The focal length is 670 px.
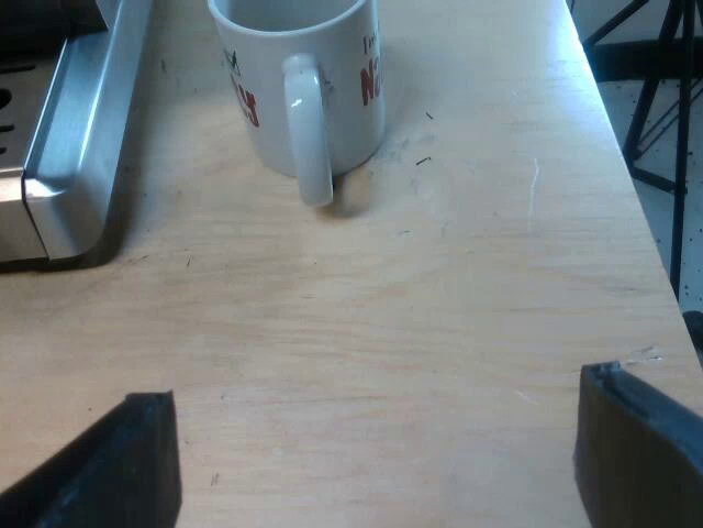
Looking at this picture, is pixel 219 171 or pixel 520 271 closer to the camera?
pixel 520 271

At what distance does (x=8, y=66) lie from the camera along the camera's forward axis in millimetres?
369

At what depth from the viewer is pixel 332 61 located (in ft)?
1.04

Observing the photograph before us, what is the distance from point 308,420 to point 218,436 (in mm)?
40

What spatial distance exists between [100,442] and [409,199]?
29.3 centimetres

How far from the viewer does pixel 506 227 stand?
349 millimetres

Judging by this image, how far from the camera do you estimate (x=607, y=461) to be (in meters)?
0.10

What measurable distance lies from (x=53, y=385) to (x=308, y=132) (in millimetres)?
168

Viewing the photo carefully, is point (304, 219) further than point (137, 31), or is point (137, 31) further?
point (137, 31)

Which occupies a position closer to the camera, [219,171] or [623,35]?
[219,171]

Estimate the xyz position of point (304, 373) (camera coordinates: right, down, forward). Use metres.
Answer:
(-0.026, 0.045, 0.310)

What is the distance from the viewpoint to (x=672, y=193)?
145.5 centimetres

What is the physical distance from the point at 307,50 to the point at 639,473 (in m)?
0.26

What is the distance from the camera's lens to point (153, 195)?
1.255ft

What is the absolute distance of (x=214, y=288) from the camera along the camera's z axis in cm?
34.1

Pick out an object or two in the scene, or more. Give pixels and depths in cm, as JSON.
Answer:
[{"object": "white mug", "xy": [330, 77], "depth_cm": 32.3}]

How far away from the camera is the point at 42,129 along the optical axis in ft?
1.10

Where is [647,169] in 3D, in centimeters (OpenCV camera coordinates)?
(62.8, -23.4, 148.6)
